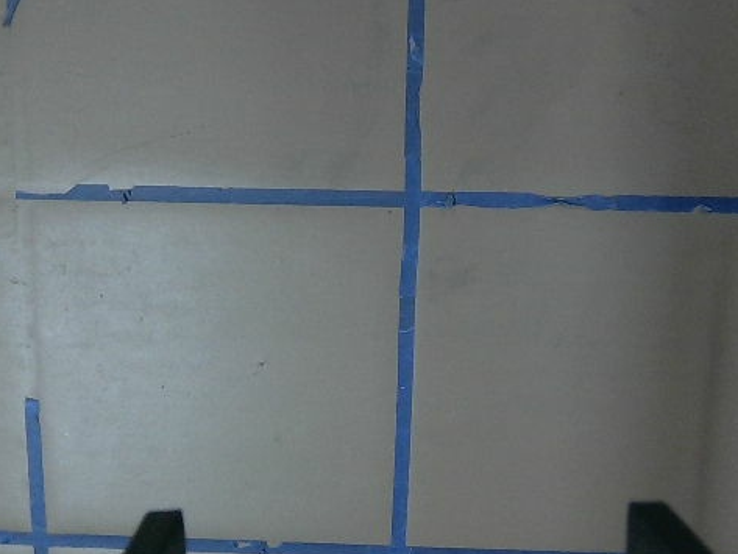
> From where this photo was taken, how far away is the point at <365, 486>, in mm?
486
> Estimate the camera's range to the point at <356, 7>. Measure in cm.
43.0
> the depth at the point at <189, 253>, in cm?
45.7
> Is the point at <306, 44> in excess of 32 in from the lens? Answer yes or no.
No.
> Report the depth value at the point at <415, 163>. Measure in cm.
44.7
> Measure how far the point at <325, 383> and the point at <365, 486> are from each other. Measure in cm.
7.6
